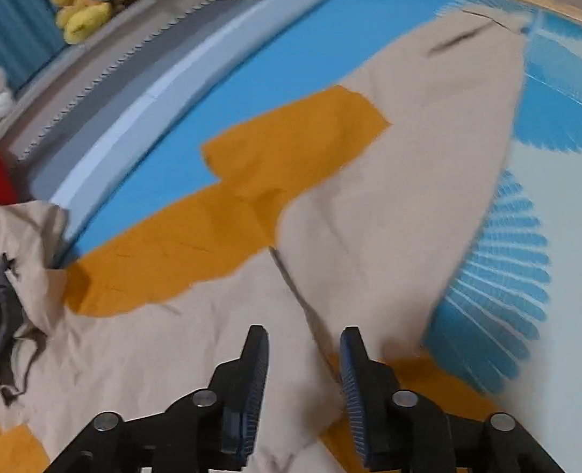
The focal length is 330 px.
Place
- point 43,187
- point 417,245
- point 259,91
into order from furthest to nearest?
point 43,187 > point 259,91 > point 417,245

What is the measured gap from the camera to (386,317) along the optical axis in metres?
0.189

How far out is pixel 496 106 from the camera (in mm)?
264

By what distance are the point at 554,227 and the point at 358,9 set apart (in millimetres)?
495

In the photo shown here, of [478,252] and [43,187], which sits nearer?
[478,252]

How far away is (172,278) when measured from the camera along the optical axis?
0.915 ft

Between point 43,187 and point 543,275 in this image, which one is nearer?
point 543,275

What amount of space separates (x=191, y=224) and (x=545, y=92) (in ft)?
1.332

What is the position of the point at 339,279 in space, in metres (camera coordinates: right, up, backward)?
(0.032, -0.028, -0.214)

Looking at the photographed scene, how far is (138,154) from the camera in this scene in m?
0.430

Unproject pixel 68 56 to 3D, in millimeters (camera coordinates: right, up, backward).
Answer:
(-651, 531, -707)

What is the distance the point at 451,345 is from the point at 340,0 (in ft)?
2.074

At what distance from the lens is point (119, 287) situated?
295 millimetres

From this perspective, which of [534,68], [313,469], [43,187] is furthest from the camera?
[43,187]

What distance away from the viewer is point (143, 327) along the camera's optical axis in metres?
0.262

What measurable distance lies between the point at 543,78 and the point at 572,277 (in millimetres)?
259

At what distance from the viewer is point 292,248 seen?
229 mm

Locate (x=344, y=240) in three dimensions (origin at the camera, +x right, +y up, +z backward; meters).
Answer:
(0.036, -0.003, -0.224)

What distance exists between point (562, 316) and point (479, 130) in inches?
6.92

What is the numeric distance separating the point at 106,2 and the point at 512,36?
3.545 ft

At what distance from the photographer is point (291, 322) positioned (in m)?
0.217

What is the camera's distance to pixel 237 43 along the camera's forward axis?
20.39 inches

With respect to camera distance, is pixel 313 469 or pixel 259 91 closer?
pixel 313 469
